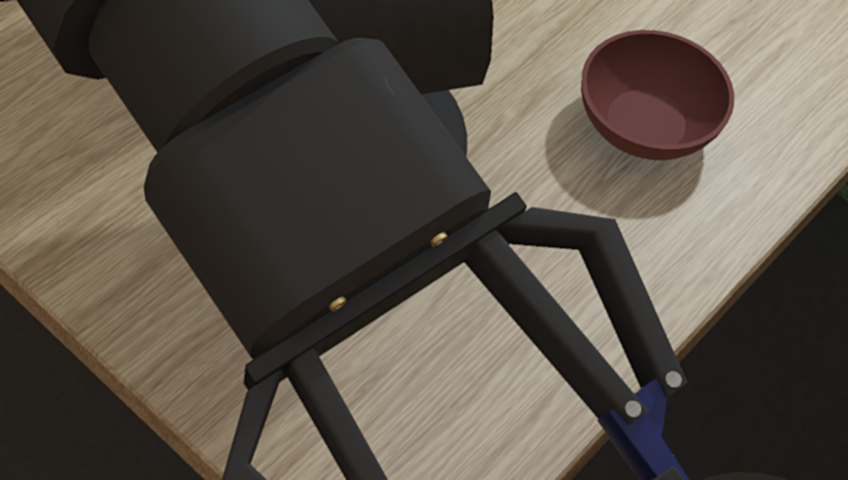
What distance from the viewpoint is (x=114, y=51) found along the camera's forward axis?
14.40 inches

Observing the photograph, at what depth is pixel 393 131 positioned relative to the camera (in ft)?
1.188

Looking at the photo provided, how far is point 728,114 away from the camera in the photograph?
0.729 meters

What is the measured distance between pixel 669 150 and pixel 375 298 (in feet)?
1.286

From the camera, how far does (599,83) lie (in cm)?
76.2

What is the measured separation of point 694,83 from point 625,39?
0.049 metres

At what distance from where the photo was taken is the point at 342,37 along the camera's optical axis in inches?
22.34

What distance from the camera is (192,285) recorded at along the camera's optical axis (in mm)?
682

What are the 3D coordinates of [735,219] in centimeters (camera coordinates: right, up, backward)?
(17.6, 1.2, -73.1)

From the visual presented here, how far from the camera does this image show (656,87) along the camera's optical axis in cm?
77.4

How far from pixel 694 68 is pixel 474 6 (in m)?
0.231

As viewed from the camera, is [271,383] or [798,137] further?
[798,137]

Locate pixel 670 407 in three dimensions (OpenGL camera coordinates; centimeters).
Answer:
(29.7, -20.2, -156.1)

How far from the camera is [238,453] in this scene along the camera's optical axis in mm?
342

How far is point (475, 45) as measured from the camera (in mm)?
589

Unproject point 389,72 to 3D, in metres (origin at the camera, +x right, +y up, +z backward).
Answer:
(-0.010, 0.048, -0.370)

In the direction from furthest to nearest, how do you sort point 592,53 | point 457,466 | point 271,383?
point 592,53, point 457,466, point 271,383

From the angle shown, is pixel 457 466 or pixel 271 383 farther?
pixel 457 466

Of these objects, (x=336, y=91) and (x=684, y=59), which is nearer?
(x=336, y=91)

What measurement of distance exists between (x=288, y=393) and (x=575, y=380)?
30.2 centimetres

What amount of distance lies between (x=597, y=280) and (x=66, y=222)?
39.7cm

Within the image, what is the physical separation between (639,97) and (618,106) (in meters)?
0.015

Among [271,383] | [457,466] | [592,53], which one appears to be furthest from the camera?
[592,53]
